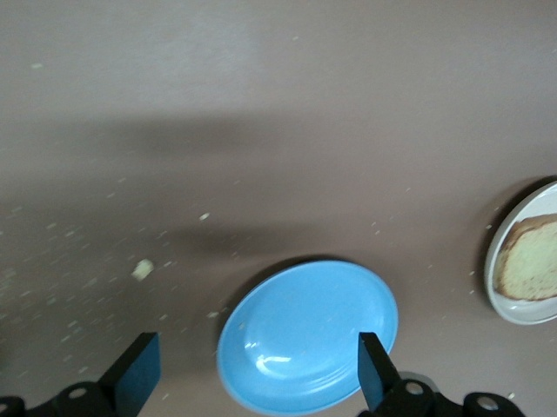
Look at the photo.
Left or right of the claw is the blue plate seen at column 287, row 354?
right

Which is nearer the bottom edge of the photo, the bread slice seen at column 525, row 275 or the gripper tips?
the gripper tips

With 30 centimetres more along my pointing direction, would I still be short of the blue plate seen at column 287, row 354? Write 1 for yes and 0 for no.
0

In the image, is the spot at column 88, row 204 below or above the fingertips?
above

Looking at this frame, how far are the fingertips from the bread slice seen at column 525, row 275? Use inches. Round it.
16 inches

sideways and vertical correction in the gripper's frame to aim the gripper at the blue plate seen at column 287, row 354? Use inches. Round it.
right by 1 inch and down by 5 inches

